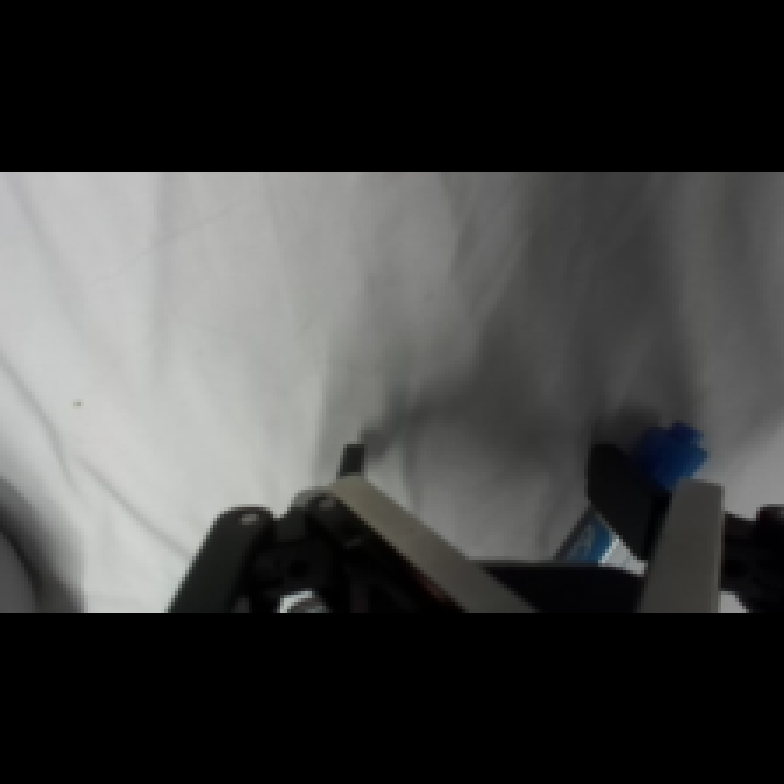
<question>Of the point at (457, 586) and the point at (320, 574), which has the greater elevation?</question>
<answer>point at (457, 586)</answer>
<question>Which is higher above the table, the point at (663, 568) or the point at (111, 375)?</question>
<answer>point at (663, 568)</answer>
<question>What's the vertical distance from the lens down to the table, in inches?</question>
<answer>5.9</answer>
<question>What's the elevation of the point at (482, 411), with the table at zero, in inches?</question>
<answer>0.0</answer>
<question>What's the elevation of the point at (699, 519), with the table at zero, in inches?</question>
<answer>2.3</answer>
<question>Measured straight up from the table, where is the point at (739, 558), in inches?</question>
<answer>2.1</answer>
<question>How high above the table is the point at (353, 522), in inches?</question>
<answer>2.5</answer>
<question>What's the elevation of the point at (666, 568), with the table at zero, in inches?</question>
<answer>3.0</answer>
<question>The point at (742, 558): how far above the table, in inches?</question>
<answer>2.1</answer>
